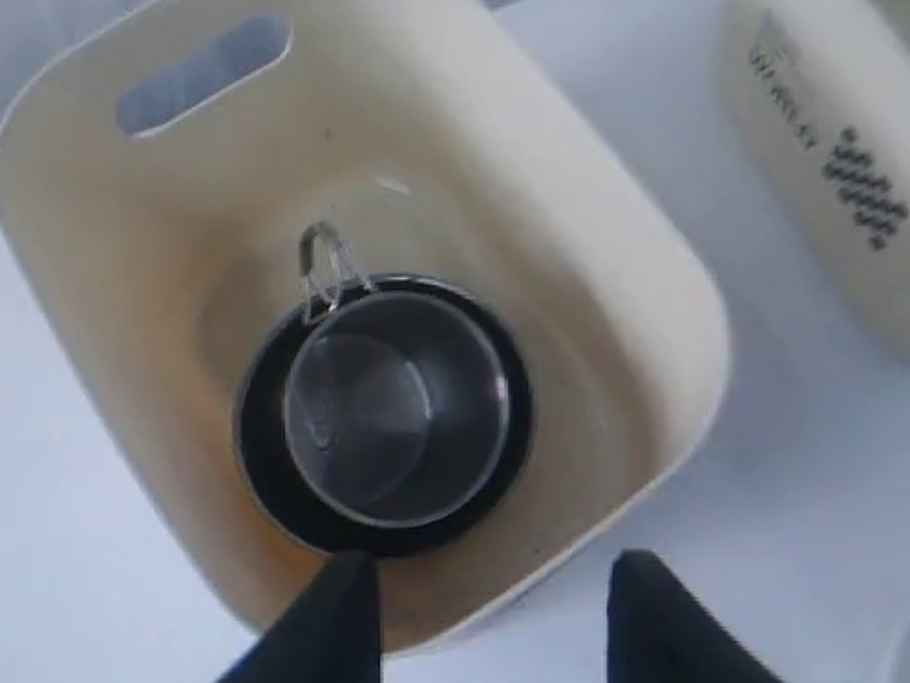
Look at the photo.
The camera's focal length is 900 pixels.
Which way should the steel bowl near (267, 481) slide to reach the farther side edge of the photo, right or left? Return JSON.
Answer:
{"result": "right"}
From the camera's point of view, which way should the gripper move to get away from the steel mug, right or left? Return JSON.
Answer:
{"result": "right"}
